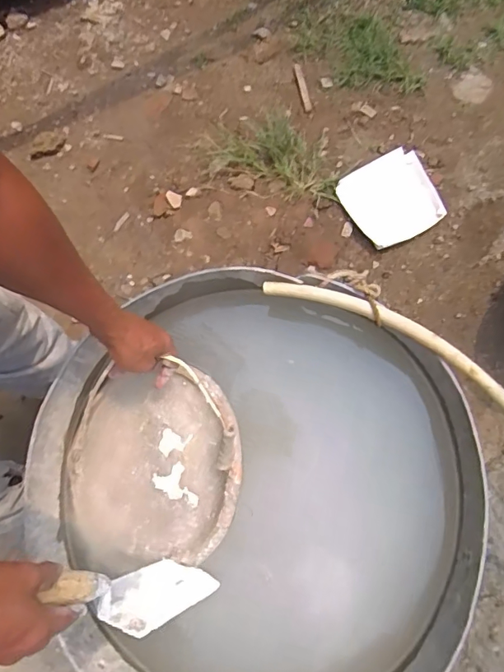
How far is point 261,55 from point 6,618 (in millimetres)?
1361

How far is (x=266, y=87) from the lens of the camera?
4.165ft

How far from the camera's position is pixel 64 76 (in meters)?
1.365

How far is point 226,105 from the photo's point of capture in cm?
126.0

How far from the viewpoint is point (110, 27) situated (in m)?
1.394

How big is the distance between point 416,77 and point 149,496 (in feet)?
3.624

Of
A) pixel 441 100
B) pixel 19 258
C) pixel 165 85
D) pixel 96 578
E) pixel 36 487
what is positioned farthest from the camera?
pixel 165 85

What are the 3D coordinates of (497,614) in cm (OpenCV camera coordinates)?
(45.4, 51.2, 87.5)

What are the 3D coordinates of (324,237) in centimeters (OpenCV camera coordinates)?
(17.1, -23.4, 109.1)

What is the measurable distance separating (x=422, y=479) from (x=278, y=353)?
29.5 cm

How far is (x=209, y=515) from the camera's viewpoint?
68.4 centimetres

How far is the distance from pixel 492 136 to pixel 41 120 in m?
1.211

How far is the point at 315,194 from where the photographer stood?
1.091 meters

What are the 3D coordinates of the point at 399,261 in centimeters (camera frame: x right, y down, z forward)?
(34.3, -17.5, 106.9)

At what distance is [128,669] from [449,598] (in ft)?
1.363

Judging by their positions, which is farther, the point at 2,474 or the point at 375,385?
the point at 2,474

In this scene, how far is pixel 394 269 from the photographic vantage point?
1069mm

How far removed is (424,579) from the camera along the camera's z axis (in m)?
0.621

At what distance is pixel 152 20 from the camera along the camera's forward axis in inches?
54.68

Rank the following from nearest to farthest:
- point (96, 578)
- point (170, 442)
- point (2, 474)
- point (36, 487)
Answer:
point (96, 578) < point (36, 487) < point (170, 442) < point (2, 474)

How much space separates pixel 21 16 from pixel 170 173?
0.769m

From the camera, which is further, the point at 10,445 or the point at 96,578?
the point at 10,445

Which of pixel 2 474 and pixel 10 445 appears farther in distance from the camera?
pixel 10 445
